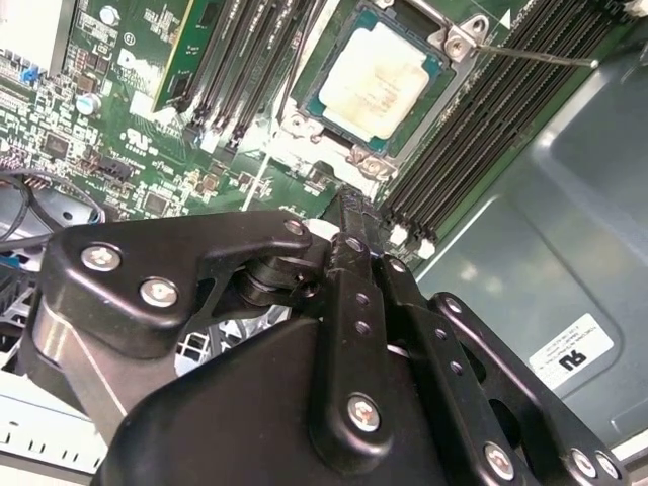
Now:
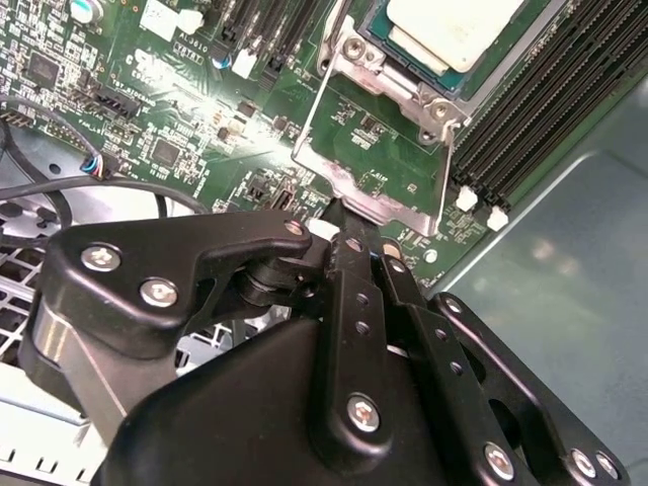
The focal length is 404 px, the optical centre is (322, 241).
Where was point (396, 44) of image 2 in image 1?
[329, 120]
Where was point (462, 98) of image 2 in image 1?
[389, 155]
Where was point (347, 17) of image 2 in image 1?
[290, 100]
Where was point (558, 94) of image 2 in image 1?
[468, 150]
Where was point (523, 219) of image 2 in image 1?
[450, 249]
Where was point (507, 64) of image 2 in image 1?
[423, 129]
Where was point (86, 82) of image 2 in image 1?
[90, 153]
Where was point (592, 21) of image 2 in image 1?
[487, 95]
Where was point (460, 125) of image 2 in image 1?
[389, 176]
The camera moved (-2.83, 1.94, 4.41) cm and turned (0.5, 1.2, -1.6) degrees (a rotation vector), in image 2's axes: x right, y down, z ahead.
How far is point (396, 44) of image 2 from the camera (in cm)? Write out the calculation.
Same point in image 1: (329, 120)
Lens distortion: small
Without the rotation = (329, 120) rotated by (-0.5, -1.2, 1.6) degrees = (324, 124)
Shift in y = 124 - 44 = 80 px
Pixels from centre = 124 - 241 = -117 px
Depth = (focal length * move down - pixels from centre * move ahead) / shift = (404 * 1.94 - (-117) * 4.41) / 80 = (783.76 - (-515.97)) / 80 = 1299.73 / 80 = 16.2 cm
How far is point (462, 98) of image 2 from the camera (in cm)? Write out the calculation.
Same point in image 1: (389, 155)
Lens distortion: small
Without the rotation = (389, 155) rotated by (-0.5, -1.2, 1.6) degrees = (383, 161)
Shift in x = 383 - 462 = -79 px
Pixels from centre = 383 - 322 = 61 px
Depth = (focal length * move right - pixels from centre * move ahead) / shift = (404 * (-2.83) - 61 * 4.41) / (-79) = (-1143.32 - 269.01) / (-79) = -1412.33 / (-79) = 17.9 cm
